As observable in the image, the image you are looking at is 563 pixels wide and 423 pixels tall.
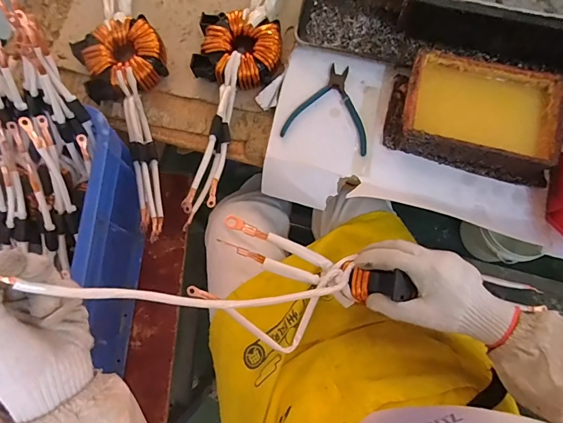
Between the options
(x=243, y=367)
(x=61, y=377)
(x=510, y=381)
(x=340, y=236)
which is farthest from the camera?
(x=340, y=236)

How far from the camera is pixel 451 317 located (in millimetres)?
404

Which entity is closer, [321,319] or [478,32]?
[321,319]

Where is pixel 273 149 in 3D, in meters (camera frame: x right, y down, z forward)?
(-0.012, -0.092, 0.568)

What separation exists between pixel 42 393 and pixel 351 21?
2.058ft

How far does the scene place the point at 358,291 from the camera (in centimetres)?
45.3

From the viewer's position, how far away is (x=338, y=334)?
528 mm

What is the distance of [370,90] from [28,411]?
0.56 m

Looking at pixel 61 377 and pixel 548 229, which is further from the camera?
pixel 548 229

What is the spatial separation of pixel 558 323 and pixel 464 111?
0.998 feet

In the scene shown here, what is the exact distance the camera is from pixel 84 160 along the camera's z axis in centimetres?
51.9

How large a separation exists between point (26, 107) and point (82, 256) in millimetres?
203

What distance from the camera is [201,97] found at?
0.63 meters

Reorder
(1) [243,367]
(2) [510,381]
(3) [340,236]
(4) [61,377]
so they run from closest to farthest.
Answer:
1. (4) [61,377]
2. (2) [510,381]
3. (1) [243,367]
4. (3) [340,236]

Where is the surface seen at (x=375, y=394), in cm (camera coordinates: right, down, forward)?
(10.2, 19.9, 42.1)

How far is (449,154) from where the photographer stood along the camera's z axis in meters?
0.54

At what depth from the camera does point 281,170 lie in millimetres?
569

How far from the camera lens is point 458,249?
4.335ft

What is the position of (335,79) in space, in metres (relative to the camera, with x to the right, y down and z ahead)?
(0.083, -0.204, 0.599)

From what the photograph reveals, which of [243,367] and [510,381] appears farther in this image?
[243,367]

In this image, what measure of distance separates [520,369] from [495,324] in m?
0.04

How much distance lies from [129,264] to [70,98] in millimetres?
268

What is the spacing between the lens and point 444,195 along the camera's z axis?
0.55m
